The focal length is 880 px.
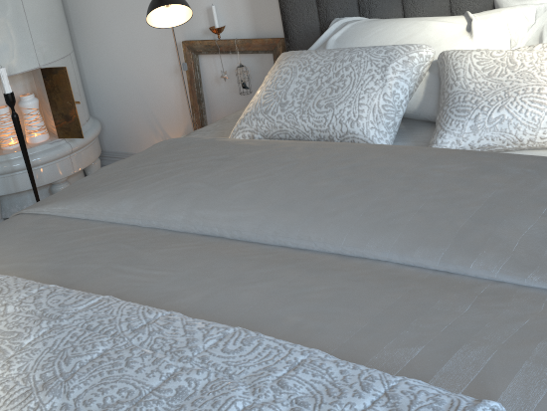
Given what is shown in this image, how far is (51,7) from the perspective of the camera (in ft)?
12.2

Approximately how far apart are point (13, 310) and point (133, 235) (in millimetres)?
452

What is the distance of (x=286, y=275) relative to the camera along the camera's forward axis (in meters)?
1.60

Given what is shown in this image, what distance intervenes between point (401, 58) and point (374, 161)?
1.66ft

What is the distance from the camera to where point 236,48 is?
349 cm

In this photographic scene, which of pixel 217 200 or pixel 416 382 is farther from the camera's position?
pixel 217 200

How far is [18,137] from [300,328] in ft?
7.61

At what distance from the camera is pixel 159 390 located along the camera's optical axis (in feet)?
3.97

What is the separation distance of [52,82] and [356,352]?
2674mm

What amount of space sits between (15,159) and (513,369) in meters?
2.85

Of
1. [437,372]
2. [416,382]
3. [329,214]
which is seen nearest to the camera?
[416,382]

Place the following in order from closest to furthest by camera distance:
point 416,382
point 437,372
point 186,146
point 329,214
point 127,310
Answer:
point 416,382
point 437,372
point 127,310
point 329,214
point 186,146

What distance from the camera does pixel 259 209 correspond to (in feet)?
5.95

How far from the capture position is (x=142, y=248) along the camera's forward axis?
183cm

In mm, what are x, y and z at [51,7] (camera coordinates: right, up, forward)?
(-941, 838, 3706)

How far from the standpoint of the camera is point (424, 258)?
155 cm

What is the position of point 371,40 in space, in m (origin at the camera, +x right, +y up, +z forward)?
(0.30, 0.50, 2.67)

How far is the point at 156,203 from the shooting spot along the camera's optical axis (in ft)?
6.49

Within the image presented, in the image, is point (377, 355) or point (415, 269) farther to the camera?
point (415, 269)

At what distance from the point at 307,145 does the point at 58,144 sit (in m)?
1.93

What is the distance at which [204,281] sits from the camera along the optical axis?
1.62m

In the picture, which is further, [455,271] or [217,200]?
[217,200]

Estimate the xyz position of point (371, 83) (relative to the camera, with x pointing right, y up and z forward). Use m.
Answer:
(0.25, 0.32, 2.28)
